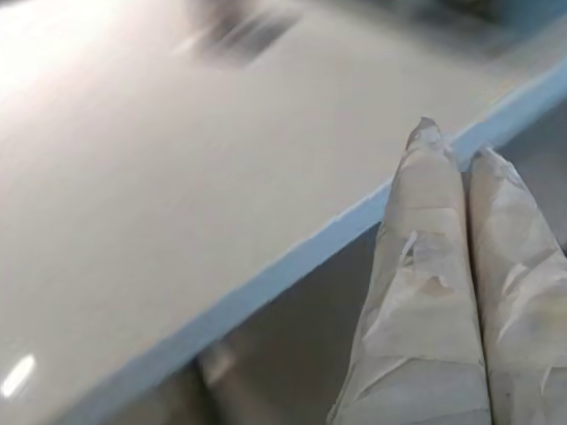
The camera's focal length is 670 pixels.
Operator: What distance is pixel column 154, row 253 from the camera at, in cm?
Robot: 53.5 cm
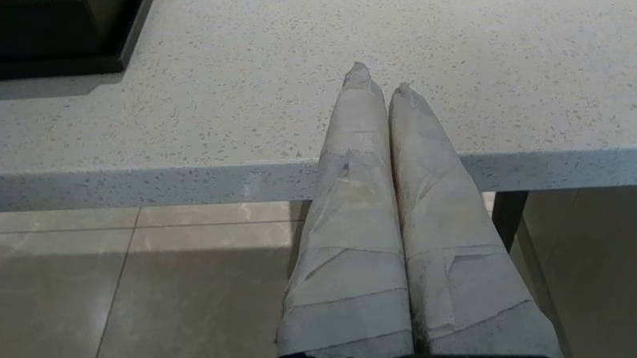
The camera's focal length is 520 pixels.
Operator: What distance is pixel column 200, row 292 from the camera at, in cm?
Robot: 123.7 cm
